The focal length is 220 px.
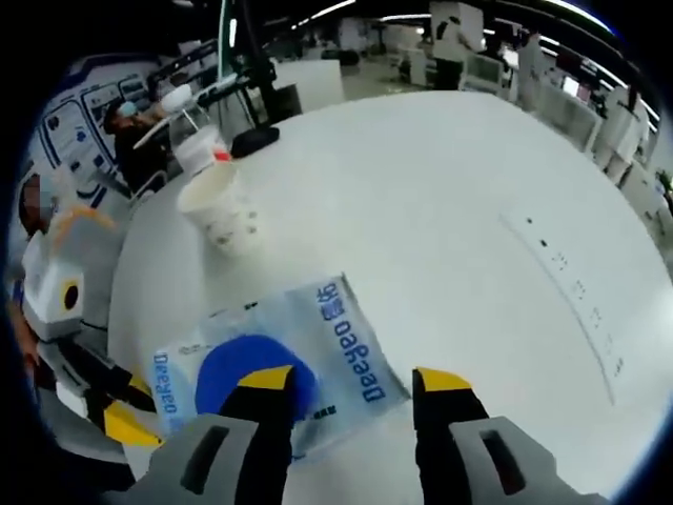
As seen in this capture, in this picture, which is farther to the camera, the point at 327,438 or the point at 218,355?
the point at 218,355

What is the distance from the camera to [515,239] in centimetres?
18.9

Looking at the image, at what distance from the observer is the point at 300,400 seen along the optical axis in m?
0.129

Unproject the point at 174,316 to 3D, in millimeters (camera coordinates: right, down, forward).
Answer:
(-191, 58, 183)

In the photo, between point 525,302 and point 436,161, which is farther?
point 436,161

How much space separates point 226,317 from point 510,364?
0.242 meters

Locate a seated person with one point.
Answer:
[127,132]

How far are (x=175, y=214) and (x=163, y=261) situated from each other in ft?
0.345

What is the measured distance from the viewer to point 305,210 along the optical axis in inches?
9.36

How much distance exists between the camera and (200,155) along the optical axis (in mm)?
170

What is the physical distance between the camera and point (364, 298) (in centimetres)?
17.7

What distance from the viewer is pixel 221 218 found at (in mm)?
161

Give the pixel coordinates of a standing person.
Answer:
[449, 38]

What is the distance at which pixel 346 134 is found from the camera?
0.334 metres

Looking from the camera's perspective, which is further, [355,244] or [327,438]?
[355,244]

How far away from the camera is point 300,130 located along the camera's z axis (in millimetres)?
367

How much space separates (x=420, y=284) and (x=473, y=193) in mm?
148

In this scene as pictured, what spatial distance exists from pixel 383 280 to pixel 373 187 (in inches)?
4.74

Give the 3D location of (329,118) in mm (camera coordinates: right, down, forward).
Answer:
(-39, -299, 388)
